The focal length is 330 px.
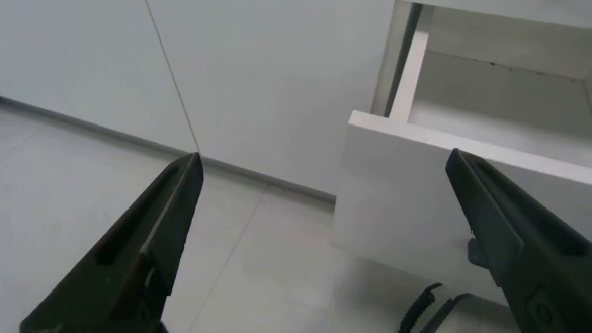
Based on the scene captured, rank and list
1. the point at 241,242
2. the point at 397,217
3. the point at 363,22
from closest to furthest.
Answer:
the point at 397,217
the point at 363,22
the point at 241,242

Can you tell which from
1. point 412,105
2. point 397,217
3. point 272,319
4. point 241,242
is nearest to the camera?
point 397,217

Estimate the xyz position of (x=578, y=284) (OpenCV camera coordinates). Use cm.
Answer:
(6.1, 2.6, 7.1)

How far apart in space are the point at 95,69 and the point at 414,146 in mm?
718

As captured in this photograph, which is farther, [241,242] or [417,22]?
[241,242]

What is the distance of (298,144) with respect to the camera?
0.659 m

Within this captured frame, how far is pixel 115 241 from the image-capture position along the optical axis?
0.086m

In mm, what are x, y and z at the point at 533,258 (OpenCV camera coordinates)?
(60, 23, 83)

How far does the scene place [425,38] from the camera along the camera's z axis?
421 mm

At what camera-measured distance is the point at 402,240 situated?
0.360 metres

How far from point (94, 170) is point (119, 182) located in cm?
9.1

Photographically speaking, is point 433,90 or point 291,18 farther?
point 433,90

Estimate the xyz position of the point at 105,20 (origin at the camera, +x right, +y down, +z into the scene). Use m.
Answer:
(-0.345, -0.263, 0.619)

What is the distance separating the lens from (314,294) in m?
0.705

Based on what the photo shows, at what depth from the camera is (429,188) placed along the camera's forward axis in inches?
11.54

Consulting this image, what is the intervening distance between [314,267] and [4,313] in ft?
2.132

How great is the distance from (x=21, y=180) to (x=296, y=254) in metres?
0.760

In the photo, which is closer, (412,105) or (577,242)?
(577,242)

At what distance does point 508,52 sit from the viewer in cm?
59.9

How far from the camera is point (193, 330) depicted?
66.4 cm

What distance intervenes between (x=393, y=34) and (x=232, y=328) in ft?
1.966

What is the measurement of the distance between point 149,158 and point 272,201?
37.9cm

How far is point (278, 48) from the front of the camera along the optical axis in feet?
1.720
